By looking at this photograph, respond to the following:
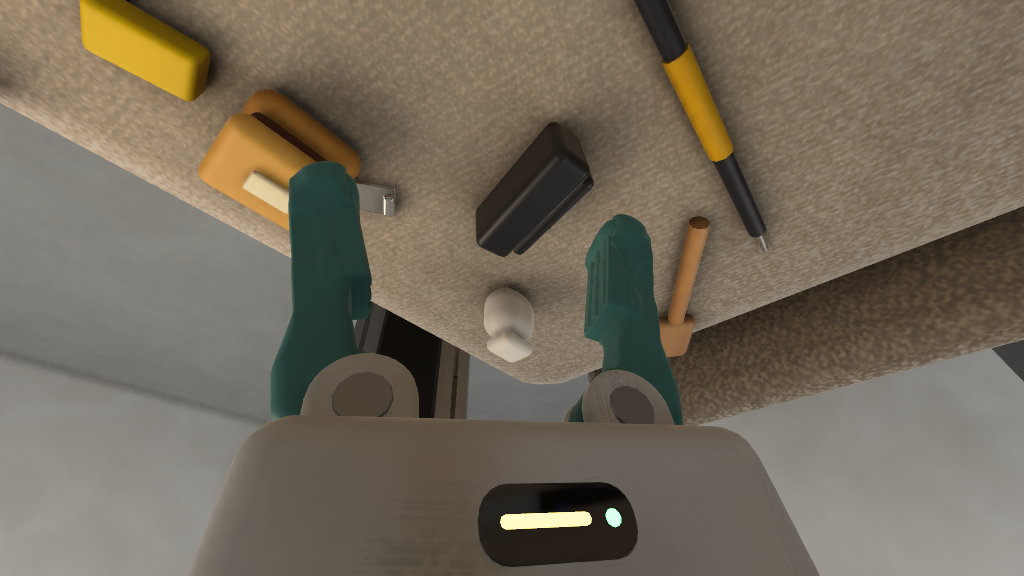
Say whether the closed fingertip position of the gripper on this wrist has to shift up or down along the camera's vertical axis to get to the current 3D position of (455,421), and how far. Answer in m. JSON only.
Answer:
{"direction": "down", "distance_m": 0.040}

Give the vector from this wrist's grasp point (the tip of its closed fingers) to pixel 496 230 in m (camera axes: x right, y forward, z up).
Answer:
(0.001, 0.076, 0.008)

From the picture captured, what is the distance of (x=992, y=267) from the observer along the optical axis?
0.28m

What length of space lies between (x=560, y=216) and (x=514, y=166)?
35 mm

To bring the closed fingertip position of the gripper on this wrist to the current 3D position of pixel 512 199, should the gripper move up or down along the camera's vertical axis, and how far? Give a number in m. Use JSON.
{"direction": "up", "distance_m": 0.021}

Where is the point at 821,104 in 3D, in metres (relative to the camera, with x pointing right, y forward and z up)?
(0.149, 0.184, 0.088)

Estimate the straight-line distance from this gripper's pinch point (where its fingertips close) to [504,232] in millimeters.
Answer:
77

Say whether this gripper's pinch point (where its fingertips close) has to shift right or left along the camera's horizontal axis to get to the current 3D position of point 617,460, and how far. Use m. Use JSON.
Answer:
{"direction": "right", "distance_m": 0.023}

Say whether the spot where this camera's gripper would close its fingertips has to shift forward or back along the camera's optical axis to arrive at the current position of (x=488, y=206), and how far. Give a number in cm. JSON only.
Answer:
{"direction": "forward", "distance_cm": 8.5}

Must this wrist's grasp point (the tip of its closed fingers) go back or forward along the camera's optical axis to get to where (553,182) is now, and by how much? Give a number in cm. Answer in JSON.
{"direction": "forward", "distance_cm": 5.5}

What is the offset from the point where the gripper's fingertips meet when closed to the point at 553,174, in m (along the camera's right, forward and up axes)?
(0.028, 0.052, 0.029)

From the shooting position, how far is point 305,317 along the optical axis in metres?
0.07

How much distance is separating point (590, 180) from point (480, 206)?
0.211 feet

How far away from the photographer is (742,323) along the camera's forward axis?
0.38 meters

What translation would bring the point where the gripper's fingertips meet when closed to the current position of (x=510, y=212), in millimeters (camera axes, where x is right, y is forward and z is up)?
(8, 68, 15)

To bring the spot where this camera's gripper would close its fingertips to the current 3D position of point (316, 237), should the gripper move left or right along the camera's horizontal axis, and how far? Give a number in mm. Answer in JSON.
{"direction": "left", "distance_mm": 36}

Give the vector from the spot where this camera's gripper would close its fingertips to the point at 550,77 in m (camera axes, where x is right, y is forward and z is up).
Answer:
(0.026, 0.050, 0.072)

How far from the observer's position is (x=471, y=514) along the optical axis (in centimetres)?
4.2

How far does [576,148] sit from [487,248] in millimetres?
67

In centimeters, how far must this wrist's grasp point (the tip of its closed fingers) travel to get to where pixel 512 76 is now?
8.8
